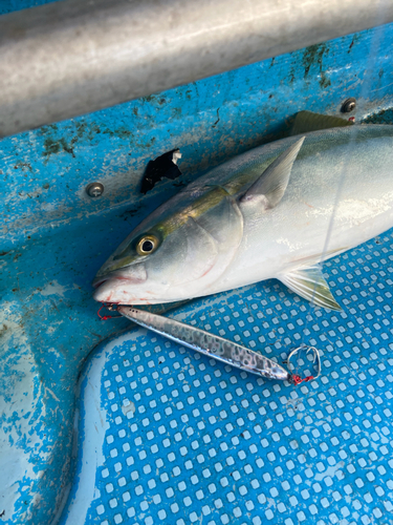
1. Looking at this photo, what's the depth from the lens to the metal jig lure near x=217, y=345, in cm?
The distance between the lens and the metal jig lure near x=217, y=345 is 48.5 cm.
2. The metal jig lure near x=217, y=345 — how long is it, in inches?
Based on the photo, the length of the metal jig lure near x=217, y=345 is estimated at 7.3 in.
